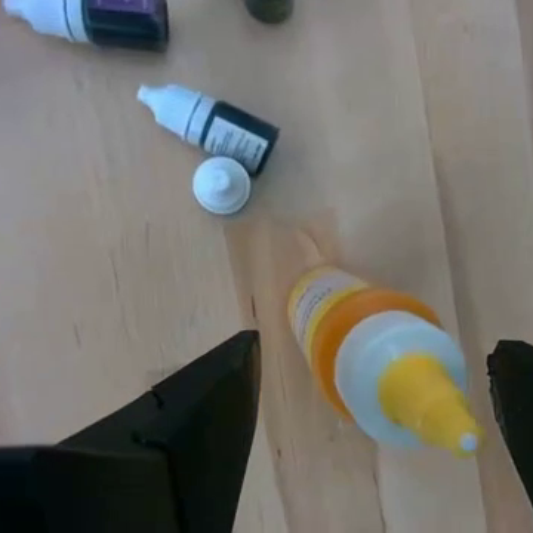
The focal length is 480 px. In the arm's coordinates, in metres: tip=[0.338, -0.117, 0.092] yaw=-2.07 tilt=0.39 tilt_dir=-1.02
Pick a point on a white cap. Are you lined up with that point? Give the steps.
White cap: at (222, 179)
Going straight down, the gripper lands at: (381, 354)
Offset right in the picture ≈ -0.037 m
Offset up in the picture ≈ 0.047 m
Picture right, in the arm's axes = (cos(yaw), sin(yaw)) = (cos(-2.07), sin(-2.07)) = (-0.479, -0.878)
Picture up, in the arm's axes = (-sin(yaw), cos(yaw)) = (0.878, -0.479)
Move = offset right × picture right + offset up × picture up = -0.037 × (-0.479, -0.878) + 0.047 × (0.878, -0.479) = (0.059, 0.010) m
Target = tip + move = (0.338, -0.117) + (0.059, 0.010) = (0.397, -0.107) m
Length of the move = √(0.059² + 0.010²) = 0.060 m
Lined up (within 0.02 m)? 0.060 ≥ 0.02, so no
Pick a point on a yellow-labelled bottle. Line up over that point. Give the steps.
Yellow-labelled bottle: at (381, 350)
Going straight down, the gripper lands at: (381, 354)
Offset right in the picture ≈ -0.003 m
Offset up in the picture ≈ 0.003 m
Picture right, in the arm's axes = (cos(yaw), sin(yaw)) = (cos(-2.07), sin(-2.07)) = (-0.479, -0.878)
Picture up, in the arm's axes = (-sin(yaw), cos(yaw)) = (0.878, -0.479)
Move = offset right × picture right + offset up × picture up = -0.003 × (-0.479, -0.878) + 0.003 × (0.878, -0.479) = (0.004, 0.001) m
Target = tip + move = (0.338, -0.117) + (0.004, 0.001) = (0.342, -0.116) m
Length of the move = √(0.004² + 0.001²) = 0.004 m
Already lined up (within 0.02 m)? 0.004 < 0.02, so yes
